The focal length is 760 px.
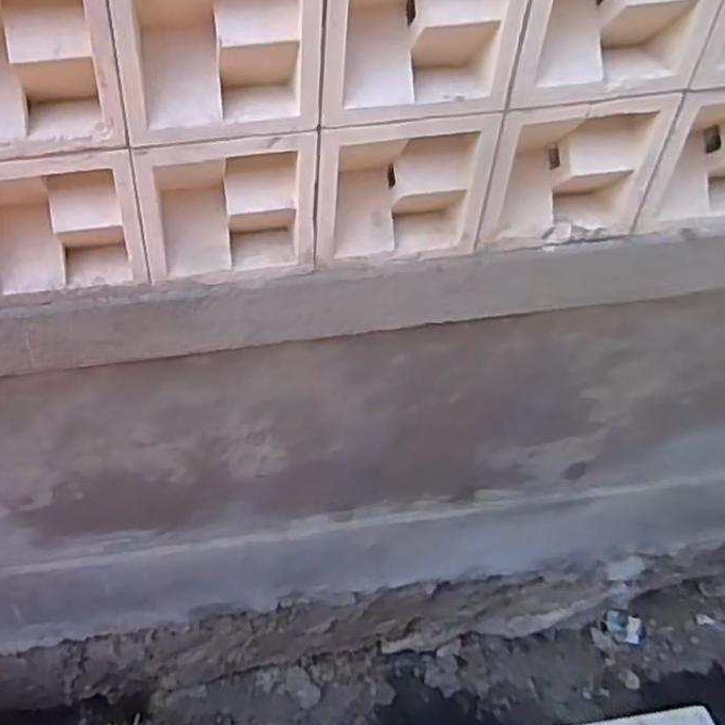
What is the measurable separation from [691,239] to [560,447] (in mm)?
415

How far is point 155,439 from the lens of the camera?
3.492 ft

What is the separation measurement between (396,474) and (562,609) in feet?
2.054

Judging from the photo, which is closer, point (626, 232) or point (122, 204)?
point (122, 204)

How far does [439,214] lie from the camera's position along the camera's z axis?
0.963 metres

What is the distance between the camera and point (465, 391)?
1.150m

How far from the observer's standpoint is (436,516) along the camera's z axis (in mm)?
1388

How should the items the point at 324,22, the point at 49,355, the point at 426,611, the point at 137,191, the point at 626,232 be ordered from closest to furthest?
the point at 324,22, the point at 137,191, the point at 49,355, the point at 626,232, the point at 426,611

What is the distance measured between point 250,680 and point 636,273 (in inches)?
45.97

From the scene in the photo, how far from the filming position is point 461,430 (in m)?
1.226

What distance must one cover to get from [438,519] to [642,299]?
1.720 ft

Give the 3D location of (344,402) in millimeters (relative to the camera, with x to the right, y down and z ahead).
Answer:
(-34, 52, 1101)

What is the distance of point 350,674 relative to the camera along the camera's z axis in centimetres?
172.4

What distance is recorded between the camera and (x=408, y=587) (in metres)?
1.502

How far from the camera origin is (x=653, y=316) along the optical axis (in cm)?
113.3

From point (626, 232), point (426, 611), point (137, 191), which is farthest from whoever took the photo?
point (426, 611)

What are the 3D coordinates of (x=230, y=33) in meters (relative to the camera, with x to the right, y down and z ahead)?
(-0.127, -0.314, 0.688)

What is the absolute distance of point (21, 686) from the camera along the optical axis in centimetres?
142.6

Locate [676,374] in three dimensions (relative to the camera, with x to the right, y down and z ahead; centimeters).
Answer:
(44.6, 0.9, 122.3)

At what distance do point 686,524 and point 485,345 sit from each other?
0.692 meters

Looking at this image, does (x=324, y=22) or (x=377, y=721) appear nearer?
(x=324, y=22)

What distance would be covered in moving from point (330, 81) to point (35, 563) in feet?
2.963

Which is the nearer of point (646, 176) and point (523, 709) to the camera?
point (646, 176)
